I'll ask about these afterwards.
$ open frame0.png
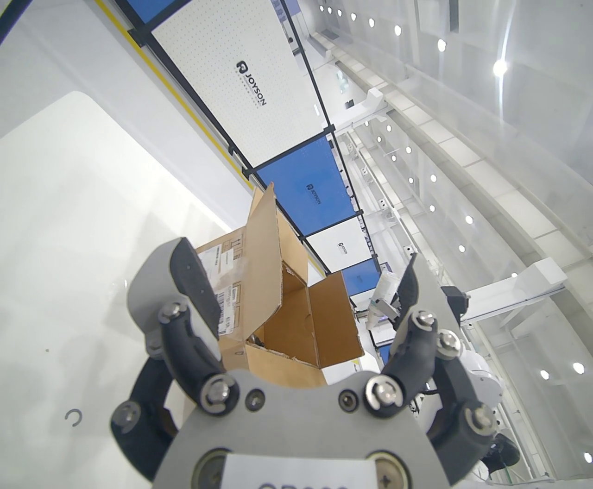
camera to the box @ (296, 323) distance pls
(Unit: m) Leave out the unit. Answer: 0.62
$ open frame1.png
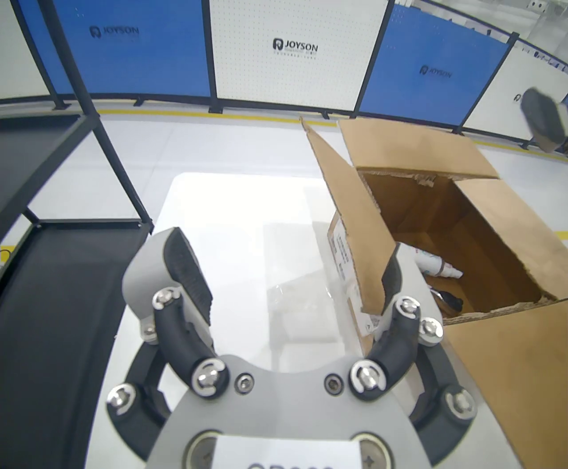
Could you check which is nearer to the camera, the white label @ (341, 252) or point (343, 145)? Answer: white label @ (341, 252)
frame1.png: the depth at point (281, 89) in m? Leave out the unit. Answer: 2.12
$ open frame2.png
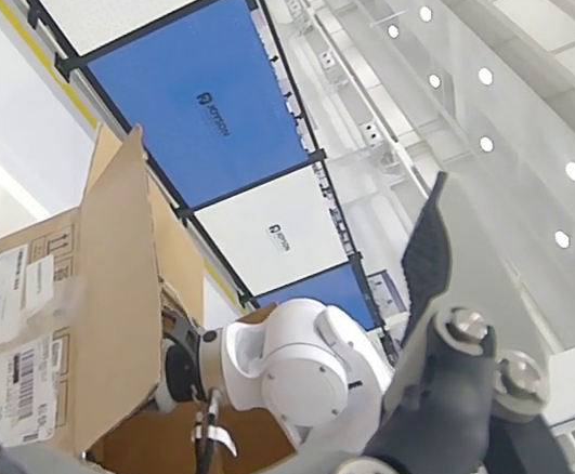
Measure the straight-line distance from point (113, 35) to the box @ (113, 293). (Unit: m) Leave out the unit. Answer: 2.60
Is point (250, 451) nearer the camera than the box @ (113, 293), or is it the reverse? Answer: box @ (113, 293)
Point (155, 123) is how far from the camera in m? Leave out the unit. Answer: 3.14
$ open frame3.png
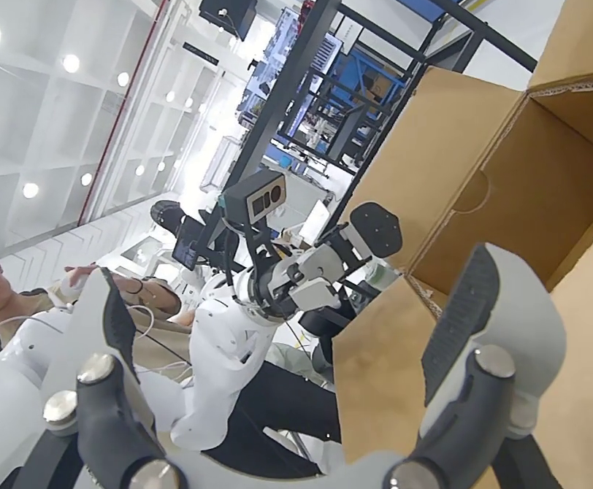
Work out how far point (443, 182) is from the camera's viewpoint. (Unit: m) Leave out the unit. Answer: 0.40
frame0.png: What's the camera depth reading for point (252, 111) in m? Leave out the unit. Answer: 2.24
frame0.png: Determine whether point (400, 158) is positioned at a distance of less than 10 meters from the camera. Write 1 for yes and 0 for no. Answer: 1
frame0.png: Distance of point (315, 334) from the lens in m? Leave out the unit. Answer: 0.59
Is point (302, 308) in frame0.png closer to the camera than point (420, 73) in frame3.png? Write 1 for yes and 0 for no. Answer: 1
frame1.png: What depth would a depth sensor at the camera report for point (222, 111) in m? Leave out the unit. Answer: 2.20
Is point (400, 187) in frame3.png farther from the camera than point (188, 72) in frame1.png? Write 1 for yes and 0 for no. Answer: 0
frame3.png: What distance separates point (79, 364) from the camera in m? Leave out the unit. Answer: 0.08
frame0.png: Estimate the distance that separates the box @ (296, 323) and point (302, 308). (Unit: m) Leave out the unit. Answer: 0.05
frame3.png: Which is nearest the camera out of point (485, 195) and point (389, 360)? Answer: point (389, 360)
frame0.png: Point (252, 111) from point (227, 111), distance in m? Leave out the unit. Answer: 0.25
